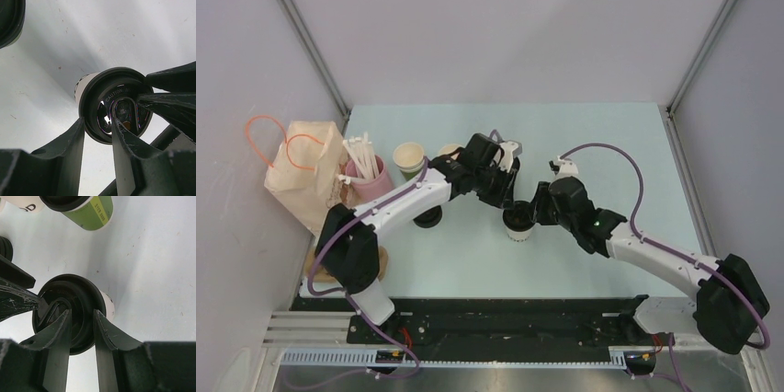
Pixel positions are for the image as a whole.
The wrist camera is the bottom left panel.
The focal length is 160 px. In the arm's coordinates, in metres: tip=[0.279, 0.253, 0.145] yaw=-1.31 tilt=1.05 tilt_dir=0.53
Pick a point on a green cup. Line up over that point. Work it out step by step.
Green cup: pixel (87, 218)
Spot straight below the gripper: (83, 313)
Offset right in the image: about -0.021 m (as if seen from straight overhead; perspective puts the point's pixel right of the landing spot)
Offset up in the image: about 0.134 m
Image right, in the arm's axes = (cos(yaw), sin(yaw)) = (cos(-1.31), sin(-1.31)) = (0.258, -0.966)
Image up, in the arm's axes = (-sin(yaw), cos(yaw)) = (0.966, 0.258)
Move = offset right * image right + offset up * image up = -0.021 * (0.258, -0.966) + 0.134 * (0.966, 0.258) = (0.124, 0.055) m
Goal = tip + move = (0.279, 0.253) + (0.124, 0.055) = (0.403, 0.308) m
Length of the move = sqrt(0.124^2 + 0.055^2) = 0.136 m
Lined up before the move (within 0.02 m)? 0.136 >= 0.02, so no
